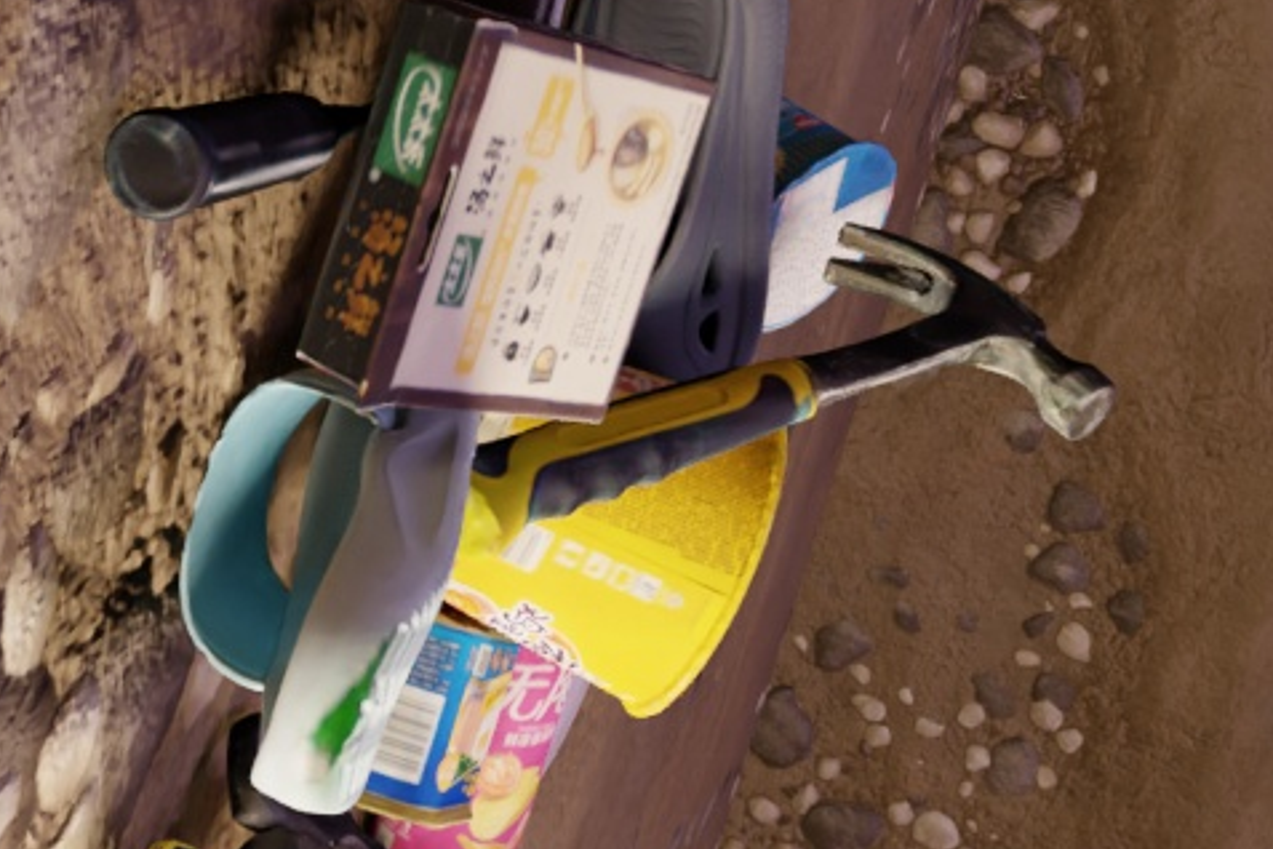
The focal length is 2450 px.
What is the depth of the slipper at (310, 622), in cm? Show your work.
Opposite edges: (355, 407), (260, 794)
True size across the view ≈ 11.9 cm
Apparent size = √((355 - 260)² + (794 - 407)²) = 398 px
Depth = focal length · true size / apparent size = 2450 · 11.9 / 398 = 73.3 cm
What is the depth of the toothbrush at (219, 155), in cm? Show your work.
Opposite edges: (102, 157), (365, 122)
True size across the view ≈ 7.2 cm
Apparent size = √((365 - 102)² + (157 - 122)²) = 265 px
Depth = focal length · true size / apparent size = 2450 · 7.2 / 265 = 66.6 cm
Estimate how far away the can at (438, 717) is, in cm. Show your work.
Opposite edges: (476, 623), (409, 821)
True size across the view ≈ 8.7 cm
Apparent size = √((476 - 409)² + (821 - 623)²) = 209 px
Depth = focal length · true size / apparent size = 2450 · 8.7 / 209 = 102.0 cm
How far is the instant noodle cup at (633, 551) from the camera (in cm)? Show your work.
Opposite edges: (781, 362), (588, 684)
True size across the view ≈ 14.9 cm
Apparent size = √((781 - 588)² + (684 - 362)²) = 375 px
Depth = focal length · true size / apparent size = 2450 · 14.9 / 375 = 97.3 cm
